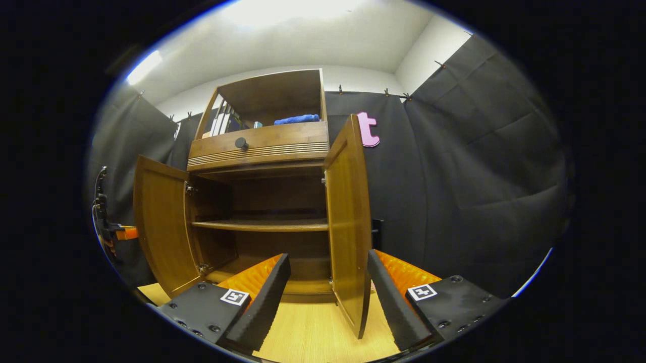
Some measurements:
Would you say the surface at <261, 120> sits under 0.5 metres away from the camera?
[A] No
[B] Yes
[A]

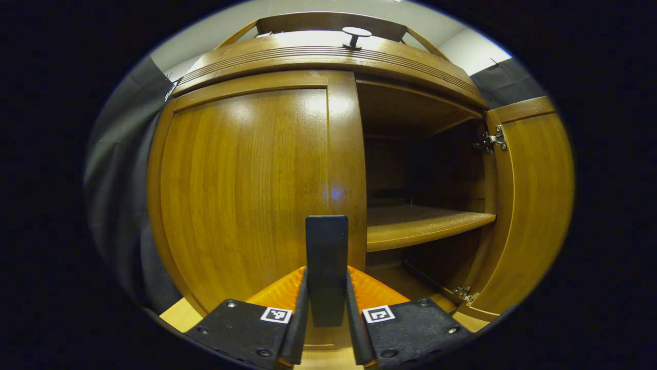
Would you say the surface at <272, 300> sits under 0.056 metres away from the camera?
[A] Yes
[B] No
[B]

